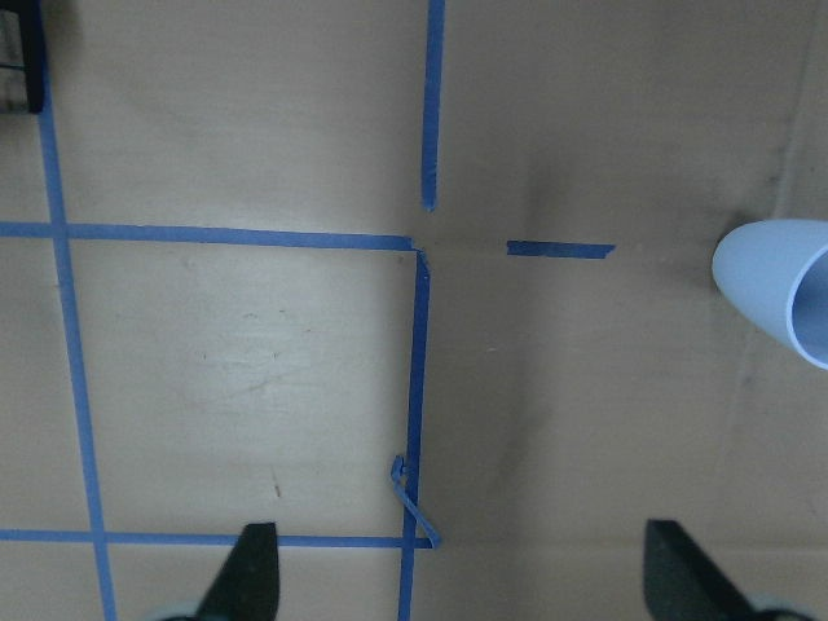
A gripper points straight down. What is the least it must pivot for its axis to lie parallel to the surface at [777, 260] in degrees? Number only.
6
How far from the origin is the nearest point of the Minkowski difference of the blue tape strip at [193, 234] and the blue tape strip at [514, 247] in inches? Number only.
2.5
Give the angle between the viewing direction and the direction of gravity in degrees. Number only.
17
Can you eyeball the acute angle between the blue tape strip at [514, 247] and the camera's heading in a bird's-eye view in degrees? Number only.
85
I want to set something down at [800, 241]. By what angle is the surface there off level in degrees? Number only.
84
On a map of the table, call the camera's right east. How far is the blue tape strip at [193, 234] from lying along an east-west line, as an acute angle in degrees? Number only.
2
